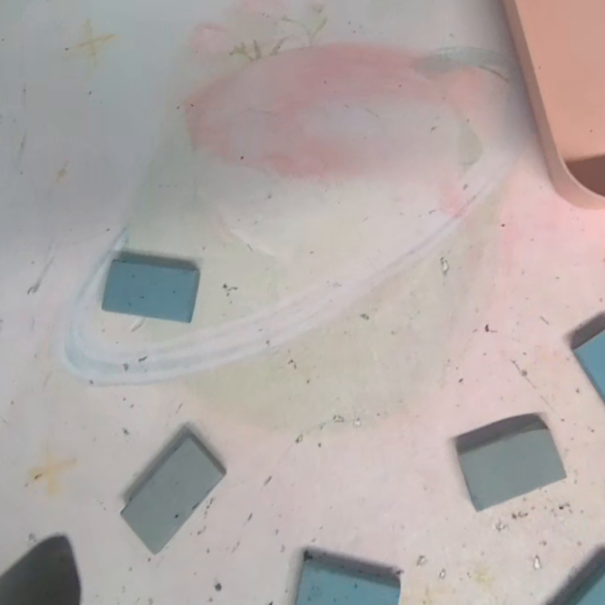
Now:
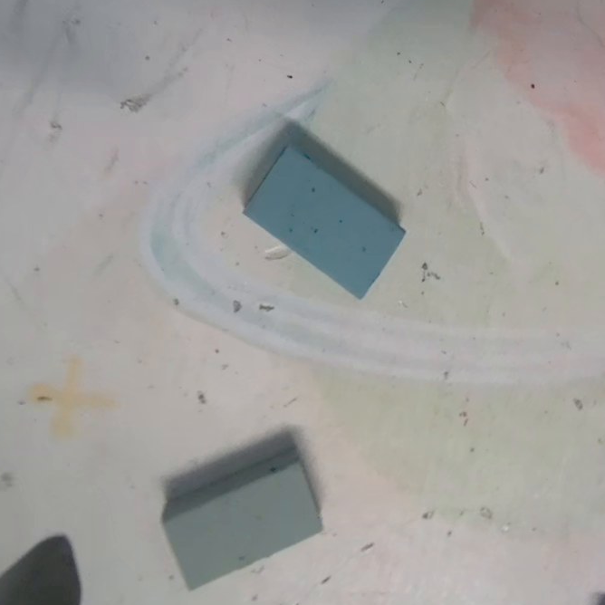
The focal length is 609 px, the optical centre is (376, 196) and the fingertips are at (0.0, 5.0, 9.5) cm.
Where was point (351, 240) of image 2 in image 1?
[164, 290]
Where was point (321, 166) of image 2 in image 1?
[136, 262]
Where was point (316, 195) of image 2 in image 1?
[135, 277]
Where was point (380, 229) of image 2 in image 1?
[181, 276]
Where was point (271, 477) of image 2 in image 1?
[175, 453]
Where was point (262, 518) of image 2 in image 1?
[179, 482]
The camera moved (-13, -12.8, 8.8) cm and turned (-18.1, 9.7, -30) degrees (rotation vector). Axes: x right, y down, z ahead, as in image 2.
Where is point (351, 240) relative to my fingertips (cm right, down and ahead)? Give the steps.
Match in image 1: (164, 290)
Lens distortion: small
With the camera's turn undone = (164, 290) rotated by (18.1, -9.7, 30) degrees = (66, -58)
Parallax in y = -58 - 240 = -298 px
Pixels from centre = -58 - 196 = -254 px
Depth = (focal length * move down - pixels from centre * move ahead) / parallax = (609 * (-12.8) - (-254) * 8.8) / (-298) = (-7795.2 - (-2235.2)) / (-298) = -5560 / (-298) = 18.7 cm
Right of the camera = (x - centre x) * depth / focal length = (351 - 376) * 18.7 / 609 = -0.8 cm
Down from the camera = (y - centre y) * depth / focal length = (240 - 196) * 18.7 / 609 = 1.4 cm
Offset = (right, down, depth) - fingertips = (-0.8, 1.4, 18.7) - (0.0, 5.0, 9.5) = (-0.8, -3.6, 9.2) cm
Between the fingers? no
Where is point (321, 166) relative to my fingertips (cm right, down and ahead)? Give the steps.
Match in image 1: (136, 262)
Lens distortion: small
With the camera's turn undone = (136, 262) rotated by (18.1, -9.7, 30) degrees = (47, -106)
Parallax in x = 47 - 321 = -274 px
Pixels from centre = 47 - 376 = -329 px
Depth = (focal length * move right - pixels from centre * move ahead) / parallax = (609 * (-13) - (-329) * 8.8) / (-274) = (-7917 - (-2895.2)) / (-274) = -5021.8 / (-274) = 18.3 cm
Right of the camera = (x - centre x) * depth / focal length = (321 - 376) * 18.3 / 609 = -1.7 cm
Down from the camera = (y - centre y) * depth / focal length = (166 - 196) * 18.3 / 609 = -0.9 cm
Offset = (right, down, depth) - fingertips = (-1.7, -0.9, 18.3) - (0.0, 5.0, 9.5) = (-1.7, -5.9, 8.8) cm
Between the fingers? no
